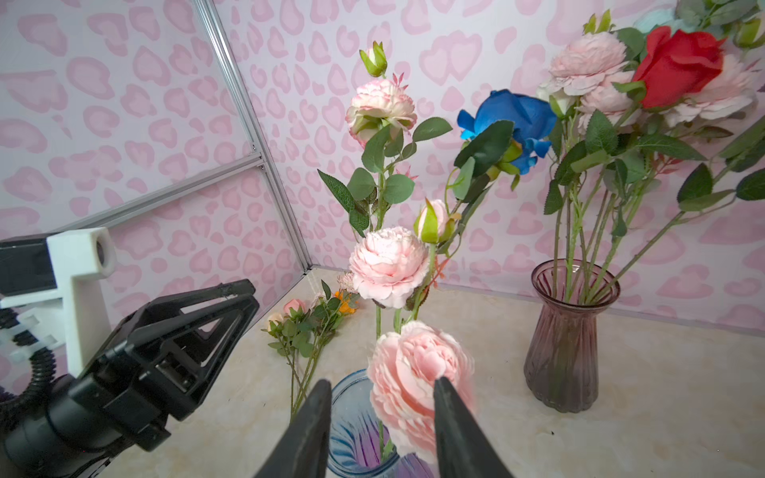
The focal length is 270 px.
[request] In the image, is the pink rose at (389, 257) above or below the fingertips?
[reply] Above.
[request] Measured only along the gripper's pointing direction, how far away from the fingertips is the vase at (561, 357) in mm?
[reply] About 209 mm.
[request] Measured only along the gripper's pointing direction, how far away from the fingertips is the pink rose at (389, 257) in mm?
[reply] About 117 mm.
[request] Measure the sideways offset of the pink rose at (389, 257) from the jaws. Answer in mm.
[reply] 9 mm right.
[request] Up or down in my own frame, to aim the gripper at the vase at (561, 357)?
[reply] Down.
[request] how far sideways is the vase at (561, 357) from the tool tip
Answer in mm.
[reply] 266 mm right.
